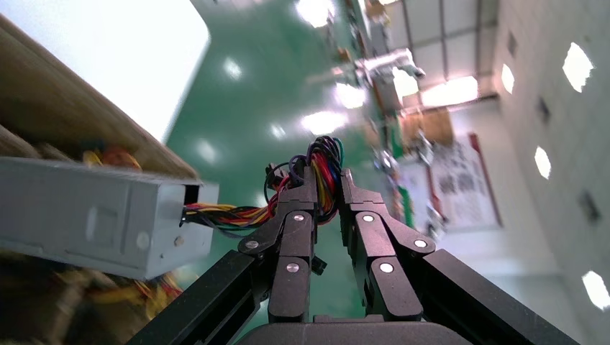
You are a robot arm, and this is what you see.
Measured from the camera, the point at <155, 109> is 31 inches away.
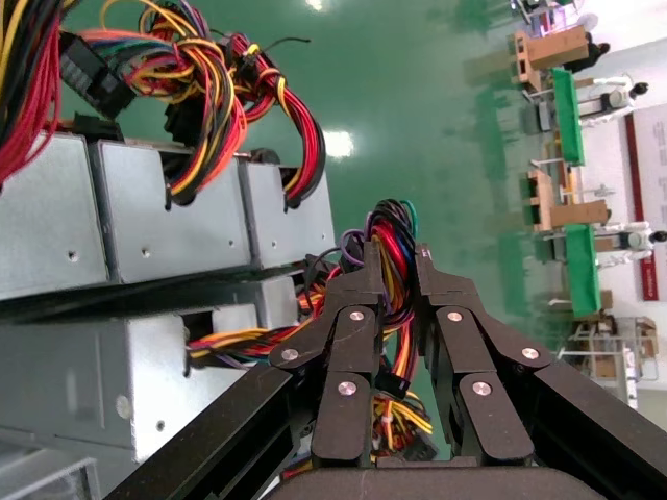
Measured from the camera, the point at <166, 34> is 10 inches away.
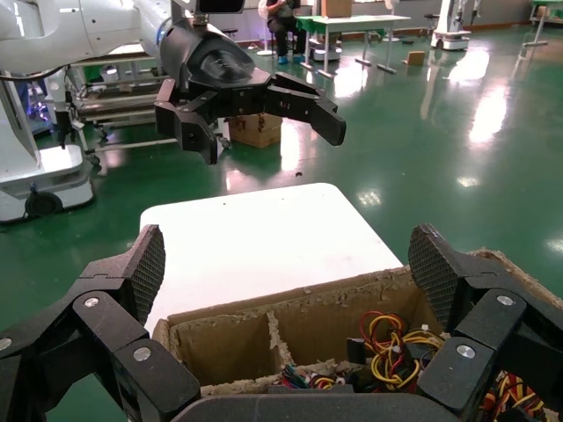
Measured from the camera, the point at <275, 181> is 105 inches away.
